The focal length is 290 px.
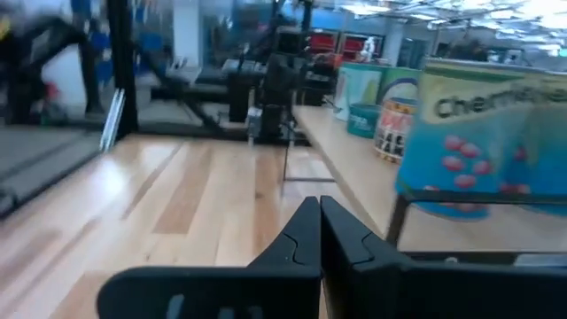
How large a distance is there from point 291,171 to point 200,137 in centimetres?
29.2

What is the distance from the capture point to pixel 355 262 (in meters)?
0.062

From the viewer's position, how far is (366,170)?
26.4 centimetres

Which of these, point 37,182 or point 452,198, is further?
point 37,182

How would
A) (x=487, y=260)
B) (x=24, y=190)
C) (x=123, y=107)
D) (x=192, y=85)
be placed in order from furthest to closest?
(x=192, y=85) → (x=123, y=107) → (x=24, y=190) → (x=487, y=260)

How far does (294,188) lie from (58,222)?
0.357 m

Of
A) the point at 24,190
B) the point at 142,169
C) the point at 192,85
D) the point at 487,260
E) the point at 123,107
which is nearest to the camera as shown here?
the point at 487,260

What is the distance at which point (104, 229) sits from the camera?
373 mm

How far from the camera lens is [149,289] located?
36 mm

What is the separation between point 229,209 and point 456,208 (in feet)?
1.071

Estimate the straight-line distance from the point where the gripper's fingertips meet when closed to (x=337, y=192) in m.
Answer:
0.444

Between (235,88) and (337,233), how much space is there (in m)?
1.155

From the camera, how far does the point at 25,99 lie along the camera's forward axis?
69.8 cm

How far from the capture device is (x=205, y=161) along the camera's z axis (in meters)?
0.615

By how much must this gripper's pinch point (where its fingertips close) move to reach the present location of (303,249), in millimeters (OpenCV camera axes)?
(-7, 1, -44)

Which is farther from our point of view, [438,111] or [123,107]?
[123,107]

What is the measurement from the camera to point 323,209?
0.092 meters

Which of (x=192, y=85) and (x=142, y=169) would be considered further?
(x=192, y=85)

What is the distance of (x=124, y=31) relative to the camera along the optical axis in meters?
0.655

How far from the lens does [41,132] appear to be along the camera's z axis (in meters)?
0.680

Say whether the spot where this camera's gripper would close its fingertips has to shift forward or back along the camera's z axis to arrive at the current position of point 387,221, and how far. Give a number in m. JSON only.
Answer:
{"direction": "forward", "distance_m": 0.076}

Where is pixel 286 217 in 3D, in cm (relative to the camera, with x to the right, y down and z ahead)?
(-0.3, 8.5, 44.6)

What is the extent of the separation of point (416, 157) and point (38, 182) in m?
0.562

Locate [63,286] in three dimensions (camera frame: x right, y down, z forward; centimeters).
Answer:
(-22.4, 12.4, 28.4)

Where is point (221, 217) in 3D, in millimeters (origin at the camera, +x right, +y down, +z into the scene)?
(-100, 82, 428)

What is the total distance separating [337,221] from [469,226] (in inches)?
6.19

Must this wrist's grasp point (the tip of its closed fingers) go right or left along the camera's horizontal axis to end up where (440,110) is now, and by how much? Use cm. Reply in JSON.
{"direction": "right", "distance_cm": 8.5}
